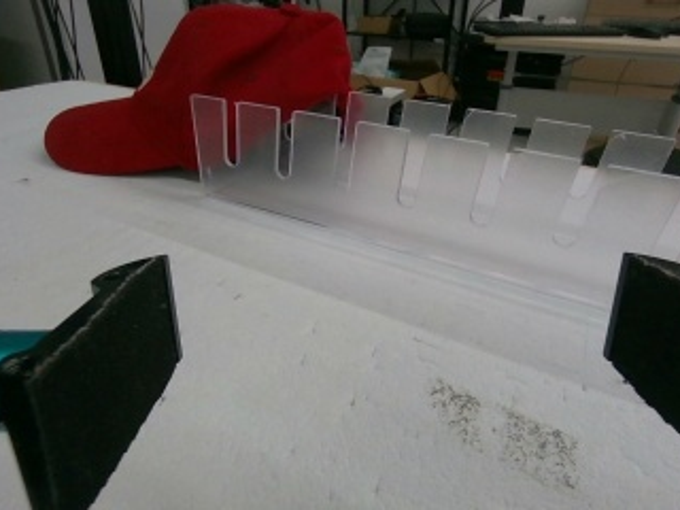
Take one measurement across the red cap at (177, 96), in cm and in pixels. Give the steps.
Actual size ≈ 24.0 cm
Opposite edges: (51, 154), (339, 23)
Size in the image = √((339 − 51)² + (154 − 23)²) = 316 px
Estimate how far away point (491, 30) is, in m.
1.300
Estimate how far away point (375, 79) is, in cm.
257.5
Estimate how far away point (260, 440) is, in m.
0.151
